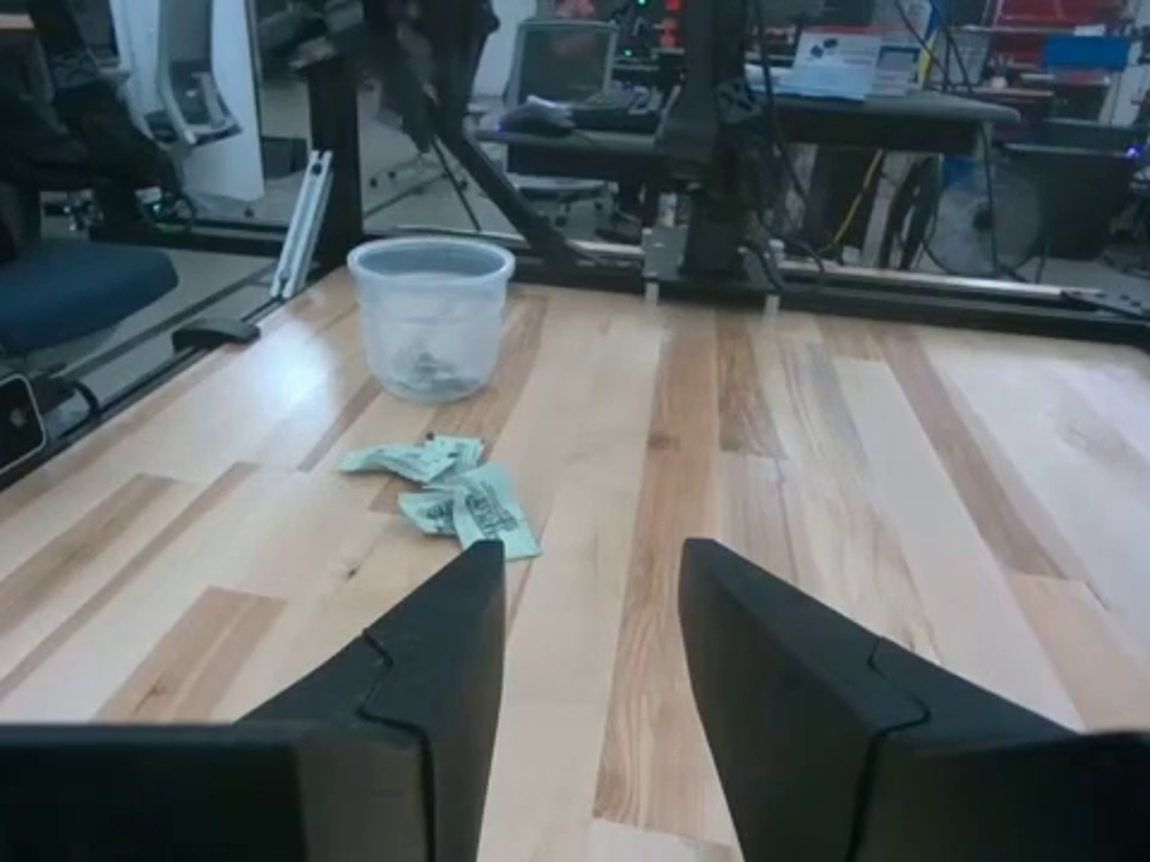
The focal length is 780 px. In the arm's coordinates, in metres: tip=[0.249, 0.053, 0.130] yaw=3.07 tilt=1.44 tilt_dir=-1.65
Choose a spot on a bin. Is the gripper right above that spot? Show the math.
Bin: pixel (432, 324)
Going straight down, the gripper lands: below the image
Gap right in the image ≈ -0.059 m
Gap up in the image ≈ 0.357 m
Image right, in the arm's axes = (cos(yaw), sin(yaw)) = (cos(3.07), sin(3.07)) = (-0.997, 0.072)
Image up, in the arm's axes = (-sin(yaw), cos(yaw)) = (-0.072, -0.997)
Move = gap right × image right + gap up × image up = -0.059 × (-0.997, 0.072) + 0.357 × (-0.072, -0.997) = (0.033, -0.360) m
New position = tip + move = (0.249, 0.053) + (0.033, -0.360) = (0.282, -0.307) m
Distance to move = √(0.033² + (-0.360)²) = 0.362 m
Lined up (within 0.02 m)? 0.362 ≥ 0.02, so no
